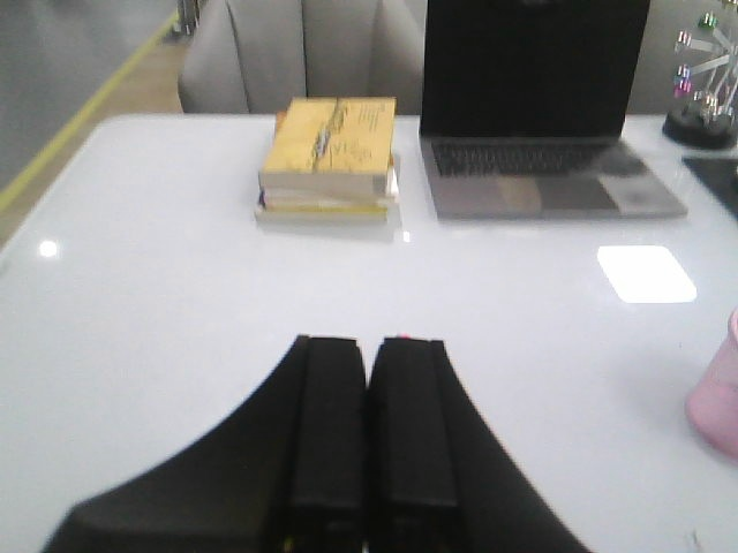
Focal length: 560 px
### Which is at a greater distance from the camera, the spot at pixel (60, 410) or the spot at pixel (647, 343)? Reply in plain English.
It's the spot at pixel (647, 343).

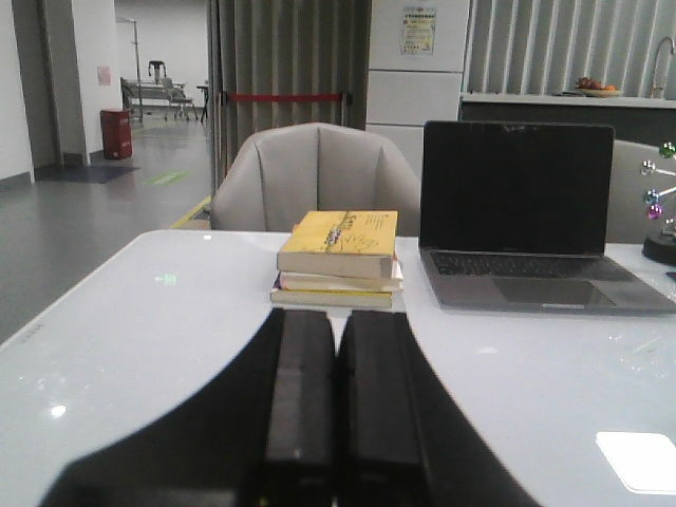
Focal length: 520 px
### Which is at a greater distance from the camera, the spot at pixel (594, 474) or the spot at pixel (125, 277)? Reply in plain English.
It's the spot at pixel (125, 277).

